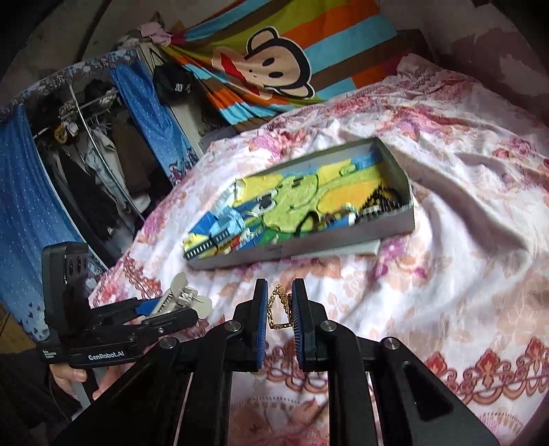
Q: Compute the norm of the vector from the surface at x=336, y=275 to the surface at x=189, y=60.
a: 68.8 inches
b: 136.8 inches
A: a: 68.8 inches
Q: closer one? the surface at x=407, y=186 / the surface at x=189, y=60
a: the surface at x=189, y=60
b: the surface at x=407, y=186
A: b: the surface at x=407, y=186
Q: Which is at less depth: the surface at x=111, y=155 or the surface at x=336, y=275?
a: the surface at x=111, y=155
b: the surface at x=336, y=275
A: b: the surface at x=336, y=275
Q: Is the surface at x=302, y=312 more remote from the camera than the surface at x=183, y=321?
a: Yes
b: No
A: b: No
Q: How far from the camera would you say the surface at x=142, y=129 is?
a: 84.8 inches
b: 39.8 inches
A: b: 39.8 inches
Q: what is distance between the surface at x=111, y=155 and the surface at x=142, y=129
a: 10.0 inches
b: 16.3 inches
A: a: 10.0 inches
